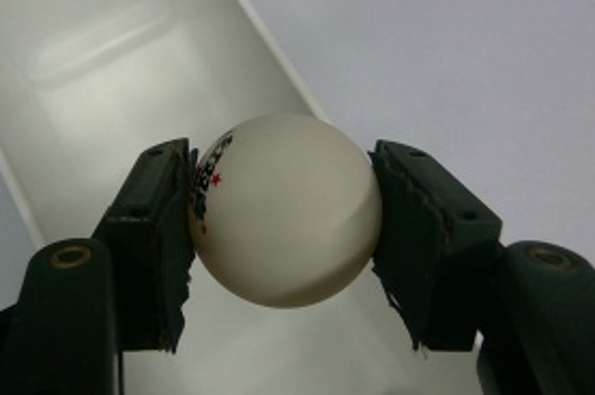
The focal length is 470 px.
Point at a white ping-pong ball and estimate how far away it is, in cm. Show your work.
Location: (284, 209)
Endpoints: (190, 210), (381, 210)
Span in the image = 381 - 190 = 191 px
Actual span ≈ 3.8 cm
Depth = focal length * actual span / span in the image = 470 * 3.8 / 191 = 9.4 cm
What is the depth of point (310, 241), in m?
0.085
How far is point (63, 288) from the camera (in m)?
0.064
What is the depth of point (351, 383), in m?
0.206
